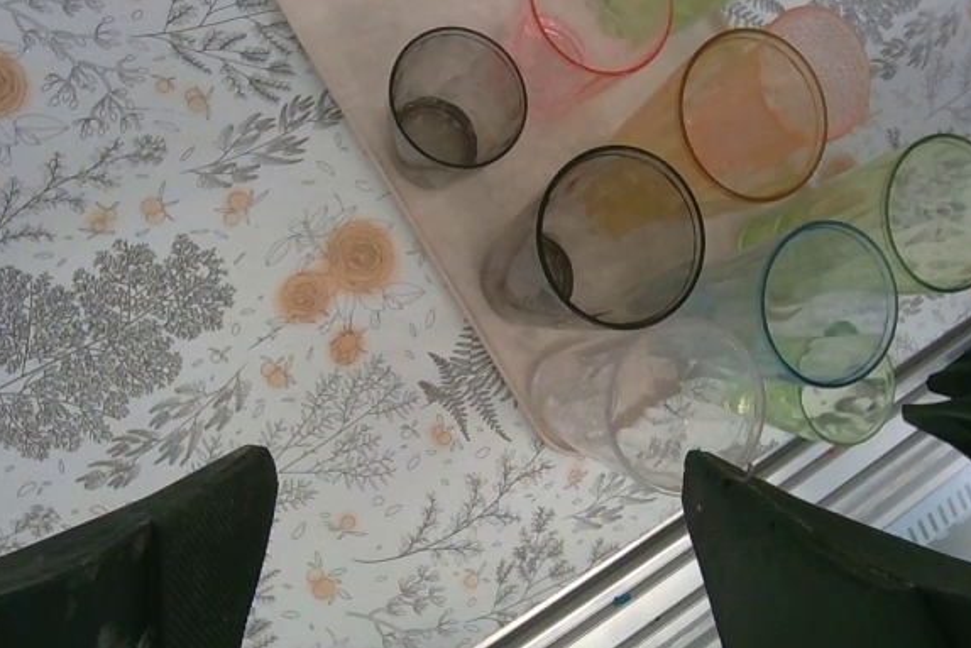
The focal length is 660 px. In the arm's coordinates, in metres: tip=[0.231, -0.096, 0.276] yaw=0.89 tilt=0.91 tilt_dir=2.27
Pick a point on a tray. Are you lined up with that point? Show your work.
Tray: pixel (351, 17)
Where the gripper would land if lowered vertically: (376, 416)
Error right in the picture ≈ -0.018 m
Error up in the picture ≈ 0.245 m
Picture right, in the arm's axes = (cos(yaw), sin(yaw)) = (cos(0.89), sin(0.89)) = (0.629, 0.777)
Picture up, in the arm's axes = (-sin(yaw), cos(yaw)) = (-0.777, 0.629)
Move = error right * picture right + error up * picture up = -0.018 * (0.629, 0.777) + 0.245 * (-0.777, 0.629) = (-0.202, 0.140) m
Goal = tip + move = (0.231, -0.096) + (-0.202, 0.140) = (0.029, 0.044) m
Distance to move = sqrt((-0.202)^2 + 0.140^2) = 0.246 m
Lined up (within 0.02 m)? 0.246 >= 0.02, so no
